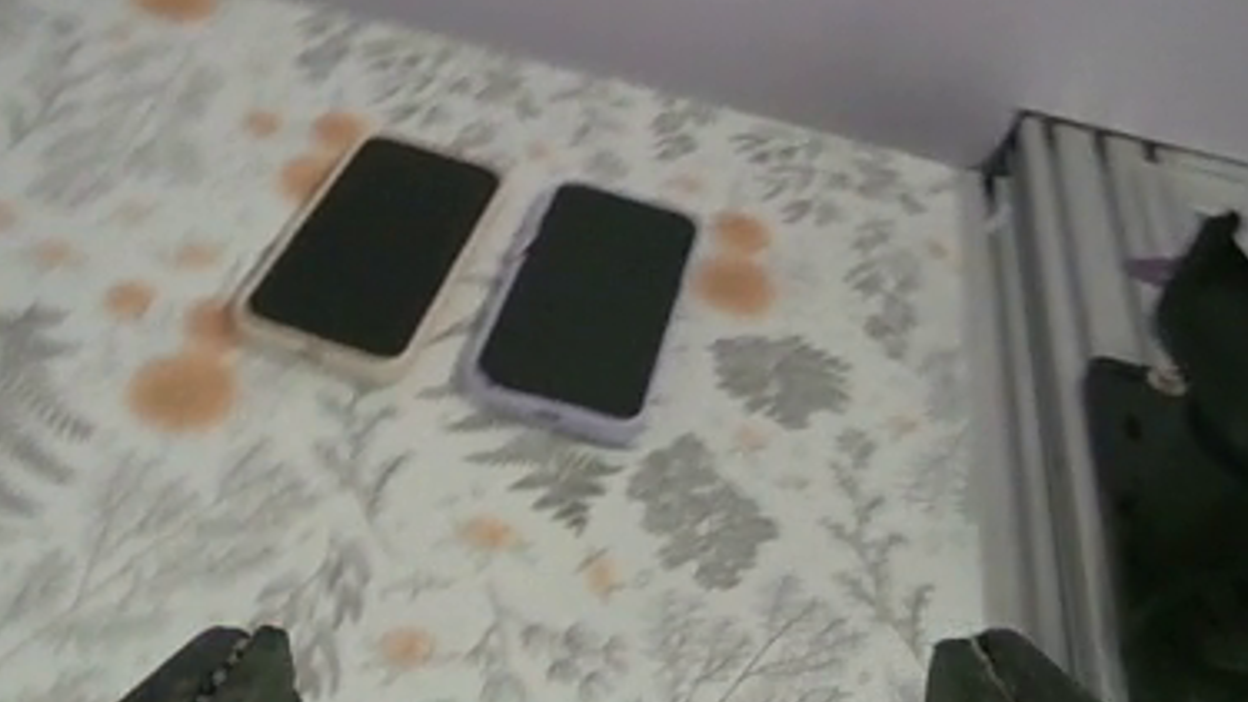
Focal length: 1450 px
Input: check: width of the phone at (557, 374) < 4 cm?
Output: No.
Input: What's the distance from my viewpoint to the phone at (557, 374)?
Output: Roughly 58.2 cm.
